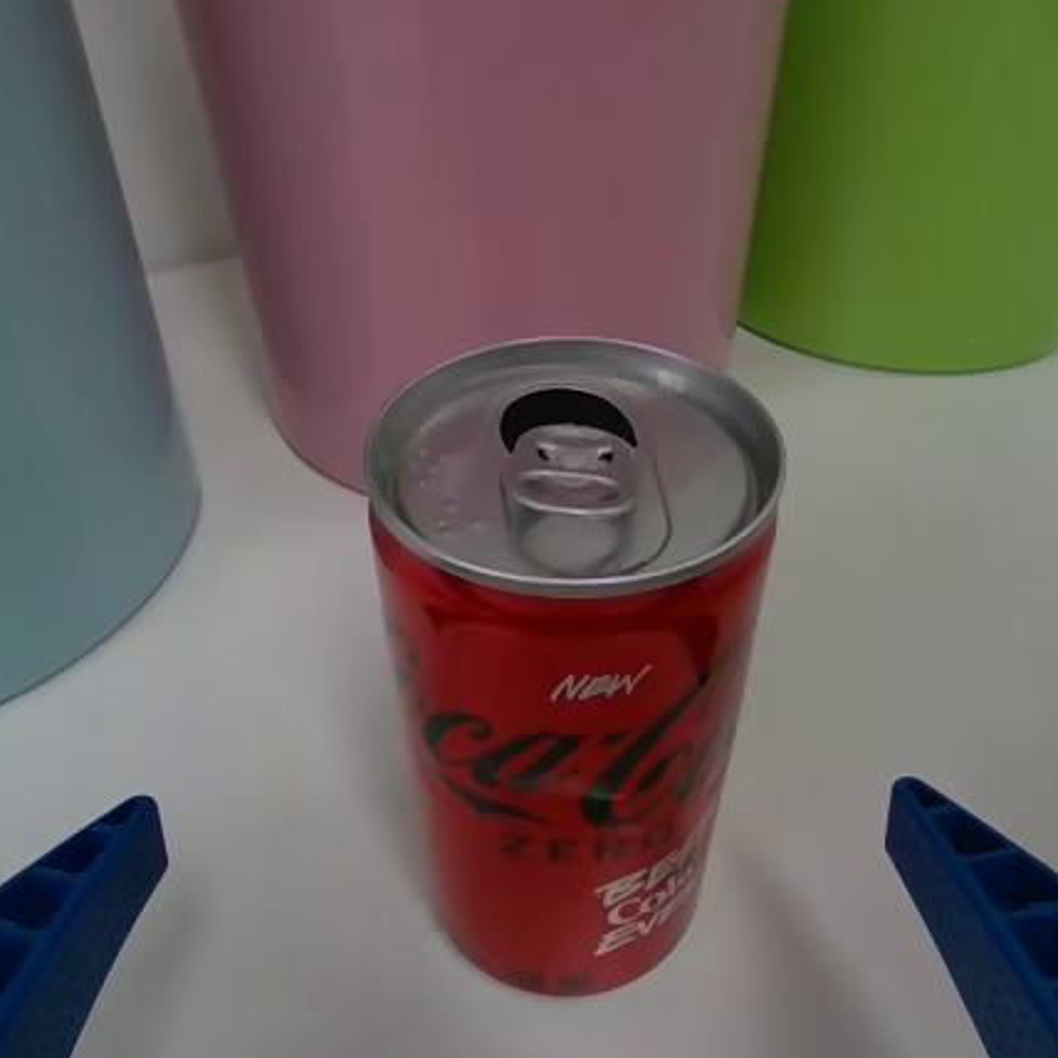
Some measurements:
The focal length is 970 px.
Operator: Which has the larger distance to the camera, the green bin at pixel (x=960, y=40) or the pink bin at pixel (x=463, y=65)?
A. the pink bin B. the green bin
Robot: B
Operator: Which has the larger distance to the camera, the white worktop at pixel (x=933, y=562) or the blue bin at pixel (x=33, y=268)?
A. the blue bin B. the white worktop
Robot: B
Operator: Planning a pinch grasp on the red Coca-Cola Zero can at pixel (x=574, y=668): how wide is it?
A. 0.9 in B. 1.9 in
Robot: B
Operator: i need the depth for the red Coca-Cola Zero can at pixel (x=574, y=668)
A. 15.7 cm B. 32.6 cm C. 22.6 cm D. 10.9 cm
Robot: D
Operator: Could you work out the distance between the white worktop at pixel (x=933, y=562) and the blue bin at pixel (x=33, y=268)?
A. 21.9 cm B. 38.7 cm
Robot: A
